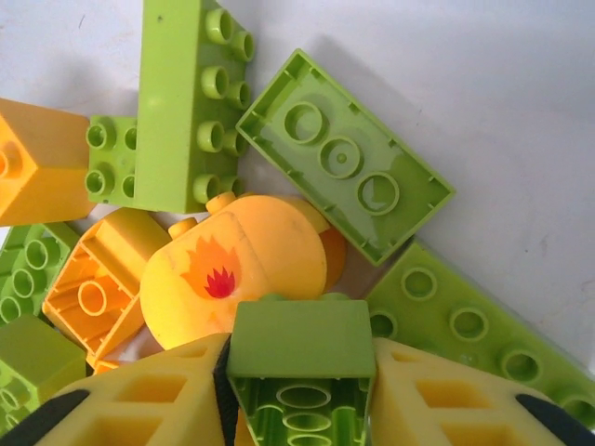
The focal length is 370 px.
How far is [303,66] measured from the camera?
0.380ft

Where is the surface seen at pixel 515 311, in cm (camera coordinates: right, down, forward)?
(6.8, 2.7, 11.2)

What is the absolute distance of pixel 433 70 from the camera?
0.113 m

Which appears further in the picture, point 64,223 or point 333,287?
point 64,223

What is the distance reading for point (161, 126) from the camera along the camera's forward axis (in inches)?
4.26

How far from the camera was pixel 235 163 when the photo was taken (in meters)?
0.132

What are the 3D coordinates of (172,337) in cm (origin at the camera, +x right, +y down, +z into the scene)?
(-3.8, 3.5, 11.2)

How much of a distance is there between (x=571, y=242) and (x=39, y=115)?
179 mm

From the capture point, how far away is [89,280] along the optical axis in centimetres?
14.0

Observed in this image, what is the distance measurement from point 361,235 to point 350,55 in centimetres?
5.9

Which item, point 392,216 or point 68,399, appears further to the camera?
point 392,216

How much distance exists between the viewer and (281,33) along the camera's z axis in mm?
126

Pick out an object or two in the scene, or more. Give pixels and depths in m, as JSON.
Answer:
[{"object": "light green lego", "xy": [302, 348], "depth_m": 0.077}, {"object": "long green plate", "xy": [466, 324], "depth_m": 0.098}, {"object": "upside-down green plate", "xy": [344, 153], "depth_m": 0.115}]

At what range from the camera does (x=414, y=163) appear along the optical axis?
10.8 cm

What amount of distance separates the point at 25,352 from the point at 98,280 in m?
0.038

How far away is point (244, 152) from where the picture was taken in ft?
0.435

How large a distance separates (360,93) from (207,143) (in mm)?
52
